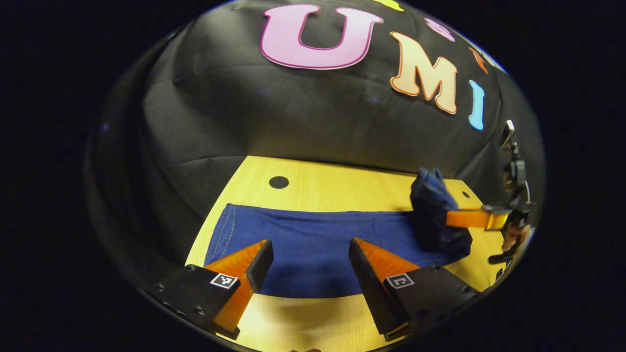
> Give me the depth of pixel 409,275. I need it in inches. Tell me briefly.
Somewhere near 2.4 inches.
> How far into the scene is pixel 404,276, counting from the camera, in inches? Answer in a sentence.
It's about 2.4 inches away.
